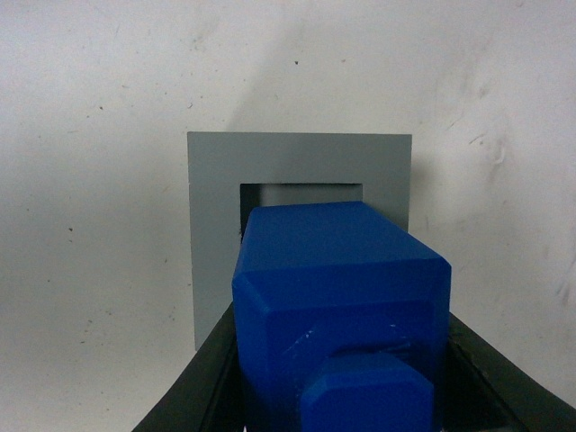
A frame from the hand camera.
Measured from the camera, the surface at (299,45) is 8 inches away.
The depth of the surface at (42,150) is 8 inches.
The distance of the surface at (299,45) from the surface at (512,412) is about 8 inches.
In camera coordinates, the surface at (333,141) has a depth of 6 inches.
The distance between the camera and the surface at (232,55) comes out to 8 inches.
